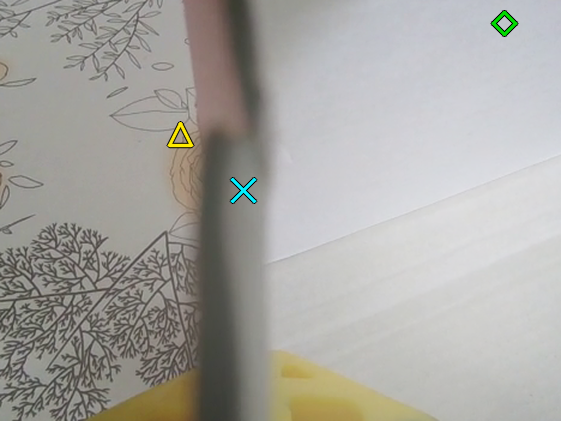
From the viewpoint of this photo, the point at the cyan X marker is 15.1cm away.
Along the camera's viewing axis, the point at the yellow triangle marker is 15.5cm out.
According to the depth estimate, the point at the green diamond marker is 19.8cm from the camera.
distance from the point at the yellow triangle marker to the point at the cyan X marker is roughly 2.9cm
